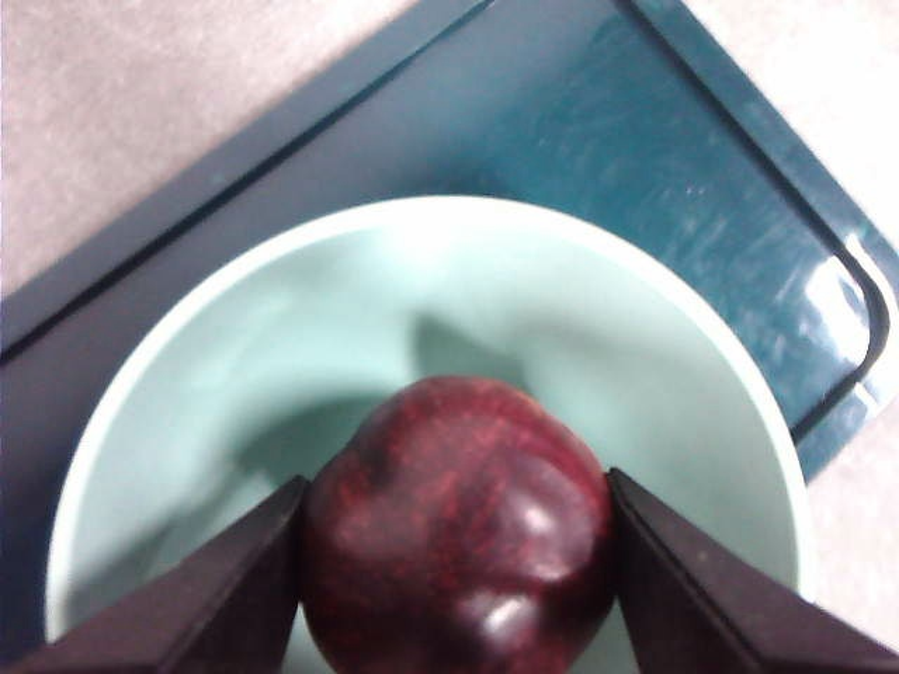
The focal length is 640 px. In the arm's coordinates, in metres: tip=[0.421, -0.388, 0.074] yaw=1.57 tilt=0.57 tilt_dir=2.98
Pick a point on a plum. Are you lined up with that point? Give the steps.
Plum: at (462, 527)
Going straight down, the gripper lands at: (465, 491)
Offset right in the image ≈ -0.003 m
Offset up in the image ≈ -0.004 m
Image right, in the arm's axes = (cos(yaw), sin(yaw)) = (cos(1.57), sin(1.57)) = (0.001, 1.000)
Image up, in the arm's axes = (-sin(yaw), cos(yaw)) = (-1.000, 0.001)
Move = offset right × image right + offset up × image up = -0.003 × (0.001, 1.000) + (-0.004) × (-1.000, 0.001) = (0.004, -0.003) m
Goal = tip + move = (0.421, -0.388) + (0.004, -0.003) = (0.425, -0.391) m
Length of the move = √(0.004² + (-0.003)²) = 0.005 m
Lined up (within 0.02 m)? 0.005 < 0.02, so yes
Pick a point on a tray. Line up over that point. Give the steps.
Tray: at (673, 156)
Going straight down, the gripper lands at: (465, 491)
Offset right in the image ≈ 0.063 m
Offset up in the image ≈ 0.089 m
Image right, in the arm's axes = (cos(yaw), sin(yaw)) = (cos(1.57), sin(1.57)) = (0.001, 1.000)
Image up, in the arm's axes = (-sin(yaw), cos(yaw)) = (-1.000, 0.001)
Move = offset right × image right + offset up × image up = 0.063 × (0.001, 1.000) + 0.089 × (-1.000, 0.001) = (-0.089, 0.063) m
Goal = tip + move = (0.421, -0.388) + (-0.089, 0.063) = (0.332, -0.325) m
Length of the move = √((-0.089)² + 0.063²) = 0.109 m
Lined up before moving (within 0.02 m)? 0.109 ≥ 0.02, so no
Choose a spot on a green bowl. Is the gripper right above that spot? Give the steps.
Green bowl: at (183, 378)
Going straight down, the gripper lands at: (465, 491)
Offset right in the image ≈ -0.050 m
Offset up in the image ≈ 0.021 m
Image right, in the arm's axes = (cos(yaw), sin(yaw)) = (cos(1.57), sin(1.57)) = (0.001, 1.000)
Image up, in the arm's axes = (-sin(yaw), cos(yaw)) = (-1.000, 0.001)
Move = offset right × image right + offset up × image up = -0.050 × (0.001, 1.000) + 0.021 × (-1.000, 0.001) = (-0.021, -0.050) m
Goal = tip + move = (0.421, -0.388) + (-0.021, -0.050) = (0.400, -0.438) m
Length of the move = √((-0.021)² + (-0.050)²) = 0.054 m
Lined up (within 0.02 m)? 0.054 ≥ 0.02, so no
